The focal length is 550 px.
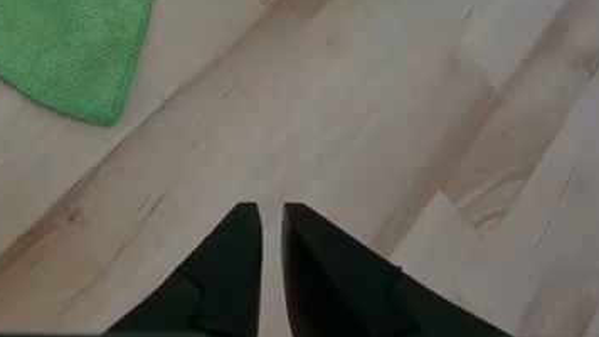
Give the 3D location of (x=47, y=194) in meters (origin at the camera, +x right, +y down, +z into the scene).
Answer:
(-0.110, 0.012, 0.227)

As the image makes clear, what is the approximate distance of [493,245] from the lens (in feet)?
1.176

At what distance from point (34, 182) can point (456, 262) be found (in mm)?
243

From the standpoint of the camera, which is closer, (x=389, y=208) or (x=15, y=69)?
(x=15, y=69)

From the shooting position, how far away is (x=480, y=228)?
354 millimetres

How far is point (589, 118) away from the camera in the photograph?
0.416 meters

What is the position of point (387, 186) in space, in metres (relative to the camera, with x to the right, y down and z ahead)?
(0.049, 0.010, 0.322)

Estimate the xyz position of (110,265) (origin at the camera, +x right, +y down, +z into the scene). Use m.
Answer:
(-0.085, 0.044, 0.239)

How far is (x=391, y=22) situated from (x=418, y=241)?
13.1cm

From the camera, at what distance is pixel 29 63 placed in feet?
0.720

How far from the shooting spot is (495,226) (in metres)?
0.361

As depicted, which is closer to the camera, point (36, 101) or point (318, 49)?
point (36, 101)

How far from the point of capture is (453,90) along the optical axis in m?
0.355

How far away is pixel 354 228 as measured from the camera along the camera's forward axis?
0.307 m

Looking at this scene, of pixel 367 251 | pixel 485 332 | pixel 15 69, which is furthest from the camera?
pixel 15 69

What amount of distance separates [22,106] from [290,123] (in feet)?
0.442

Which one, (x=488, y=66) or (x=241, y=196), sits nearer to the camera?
(x=241, y=196)

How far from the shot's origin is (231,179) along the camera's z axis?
273 millimetres

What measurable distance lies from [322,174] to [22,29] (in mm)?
166

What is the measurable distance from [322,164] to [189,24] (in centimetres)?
10.2

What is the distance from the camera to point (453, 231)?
34.4cm

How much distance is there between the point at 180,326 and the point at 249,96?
22.9cm

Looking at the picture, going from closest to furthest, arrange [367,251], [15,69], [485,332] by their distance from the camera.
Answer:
[485,332]
[367,251]
[15,69]
